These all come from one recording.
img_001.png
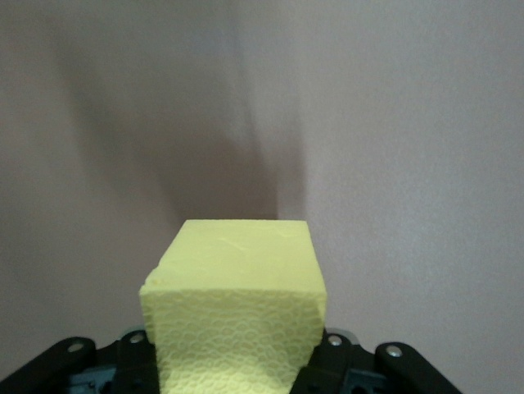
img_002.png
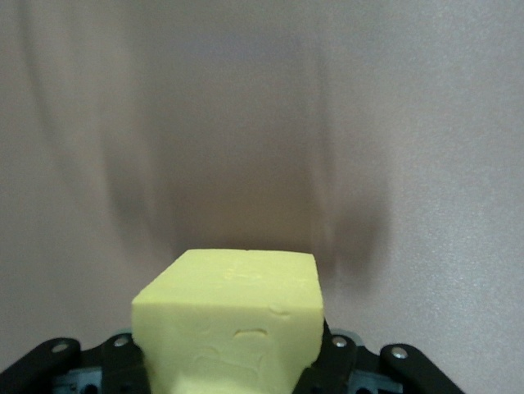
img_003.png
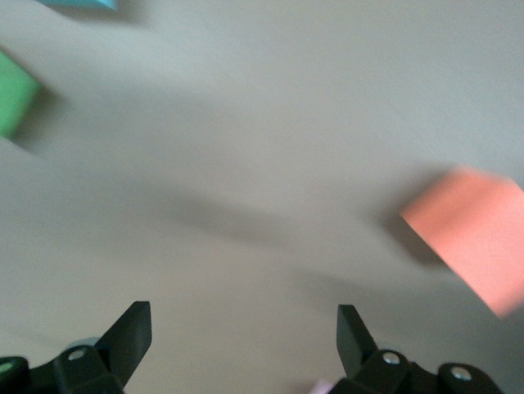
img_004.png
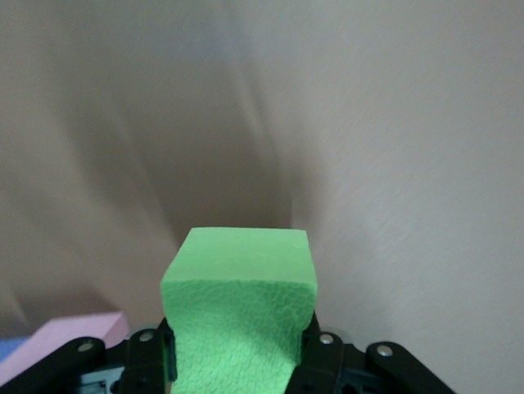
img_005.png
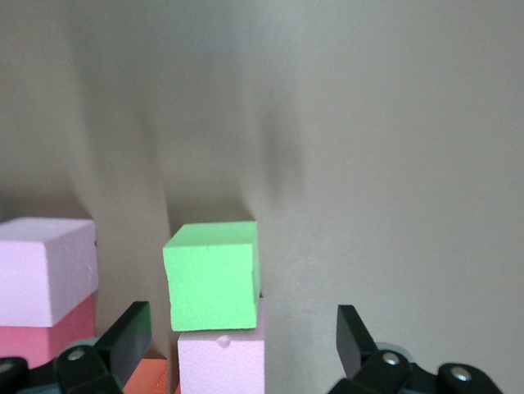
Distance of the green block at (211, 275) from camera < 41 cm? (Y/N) Y
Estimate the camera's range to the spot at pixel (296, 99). 24.7 cm
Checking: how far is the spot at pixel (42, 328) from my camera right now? 21.4 cm
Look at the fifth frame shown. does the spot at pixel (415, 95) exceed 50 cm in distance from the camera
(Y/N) N
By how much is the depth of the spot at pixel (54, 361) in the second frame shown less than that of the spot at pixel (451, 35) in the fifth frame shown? 14.6 cm
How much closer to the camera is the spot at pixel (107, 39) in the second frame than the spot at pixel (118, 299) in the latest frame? 10.4 cm
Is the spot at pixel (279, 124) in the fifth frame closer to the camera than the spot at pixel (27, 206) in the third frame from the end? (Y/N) Y
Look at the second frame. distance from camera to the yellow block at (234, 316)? 9.7 cm
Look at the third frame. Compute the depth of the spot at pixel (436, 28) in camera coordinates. 21.9 cm
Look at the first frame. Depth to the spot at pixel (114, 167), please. 22.3 cm
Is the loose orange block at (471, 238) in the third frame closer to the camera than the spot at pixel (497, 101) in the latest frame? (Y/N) Y
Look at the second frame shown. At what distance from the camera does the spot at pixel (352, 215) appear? 14.8 cm
